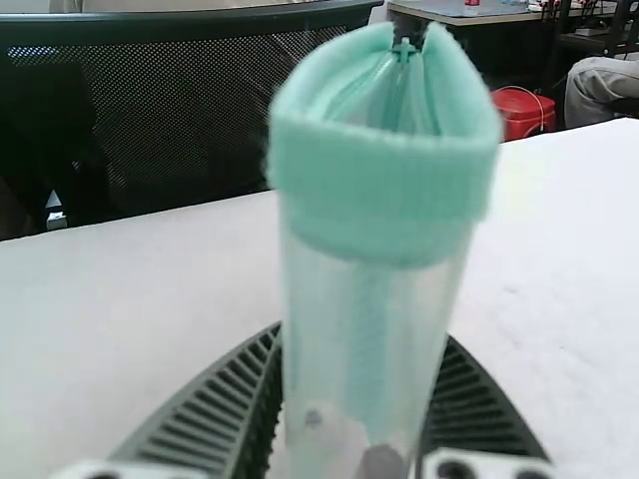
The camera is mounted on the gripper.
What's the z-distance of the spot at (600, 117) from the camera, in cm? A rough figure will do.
About 146 cm.

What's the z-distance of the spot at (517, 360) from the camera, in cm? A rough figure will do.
About 30 cm.

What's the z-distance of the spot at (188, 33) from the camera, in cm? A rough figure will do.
About 50 cm.

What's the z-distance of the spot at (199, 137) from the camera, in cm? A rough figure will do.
About 61 cm.

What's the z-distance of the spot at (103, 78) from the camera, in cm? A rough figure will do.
About 52 cm.

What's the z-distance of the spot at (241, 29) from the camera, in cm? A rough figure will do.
About 53 cm.

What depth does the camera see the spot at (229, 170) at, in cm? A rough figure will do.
About 65 cm.

